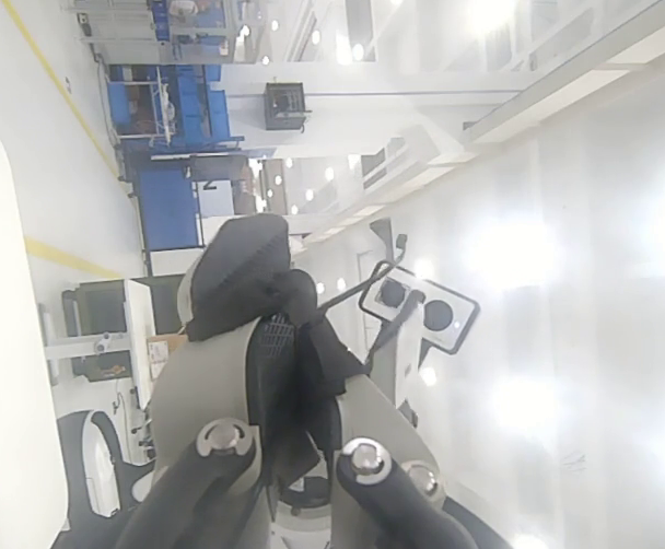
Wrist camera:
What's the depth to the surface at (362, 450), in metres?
0.097 metres
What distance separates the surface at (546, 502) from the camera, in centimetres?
454.8 centimetres
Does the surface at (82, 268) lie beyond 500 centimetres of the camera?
no
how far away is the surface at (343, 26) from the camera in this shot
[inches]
262.2 inches
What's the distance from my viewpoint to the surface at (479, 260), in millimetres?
5106 millimetres
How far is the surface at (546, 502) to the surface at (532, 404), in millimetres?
988 millimetres
